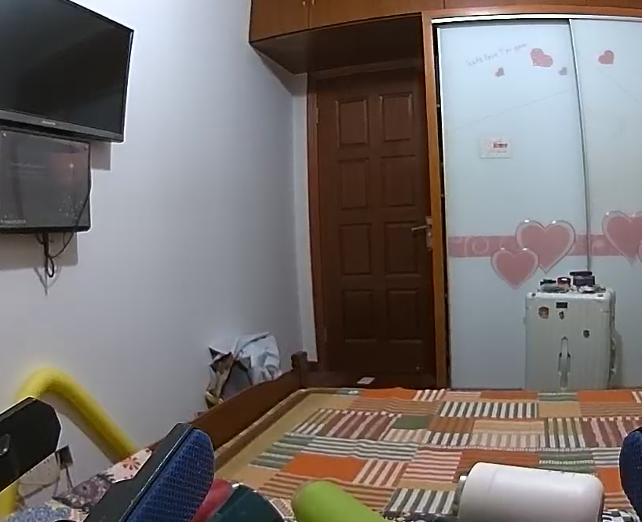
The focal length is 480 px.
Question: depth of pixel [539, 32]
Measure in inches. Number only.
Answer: 80.7

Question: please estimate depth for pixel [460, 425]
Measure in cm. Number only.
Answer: 117.9

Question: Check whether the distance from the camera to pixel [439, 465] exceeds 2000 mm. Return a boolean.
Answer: False

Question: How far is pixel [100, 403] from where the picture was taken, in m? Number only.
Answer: 1.512

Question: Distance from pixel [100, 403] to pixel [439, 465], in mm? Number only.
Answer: 1168

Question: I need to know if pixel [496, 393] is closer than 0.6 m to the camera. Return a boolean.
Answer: False

